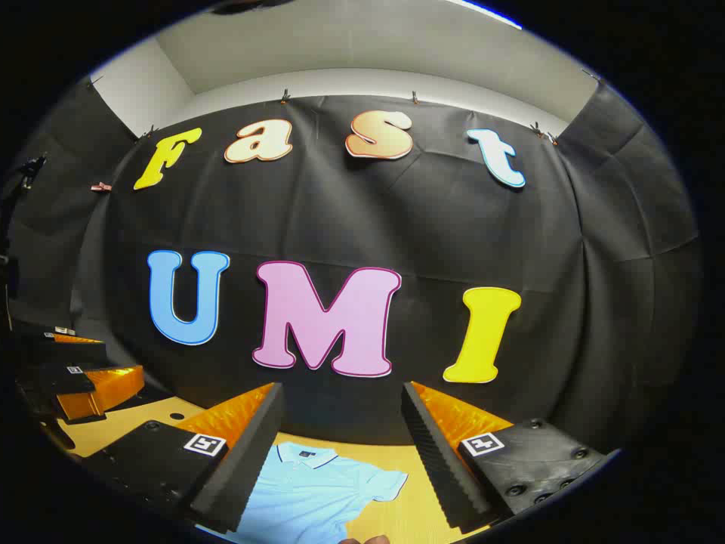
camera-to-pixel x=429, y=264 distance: 58.3 centimeters
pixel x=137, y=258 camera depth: 51.5 centimeters
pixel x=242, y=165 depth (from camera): 60.6 centimeters
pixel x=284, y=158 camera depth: 62.2 centimeters
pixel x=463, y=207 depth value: 60.8 centimeters
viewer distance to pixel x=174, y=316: 51.8 centimeters
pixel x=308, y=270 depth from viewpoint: 57.0 centimeters
